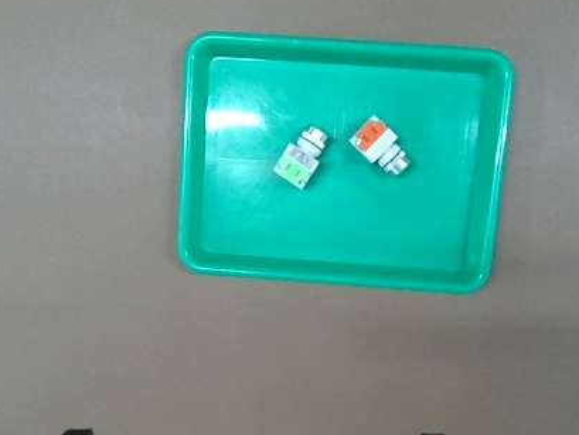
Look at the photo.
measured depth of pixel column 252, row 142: 61 cm
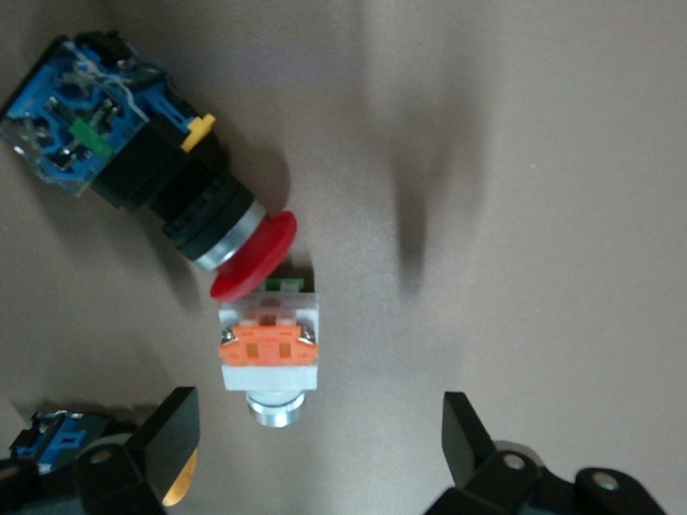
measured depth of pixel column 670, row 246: 17 cm
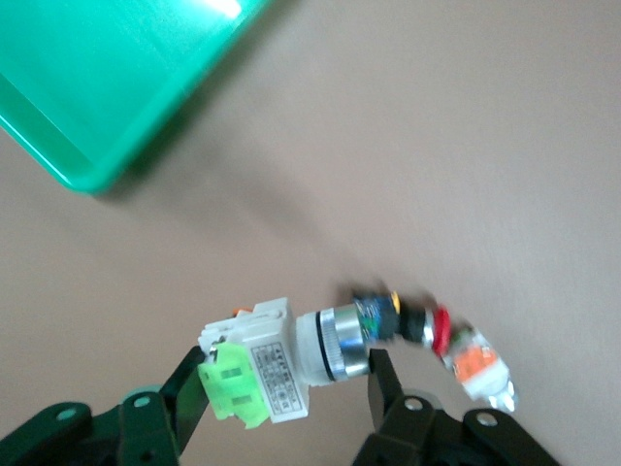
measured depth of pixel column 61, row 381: 36 cm
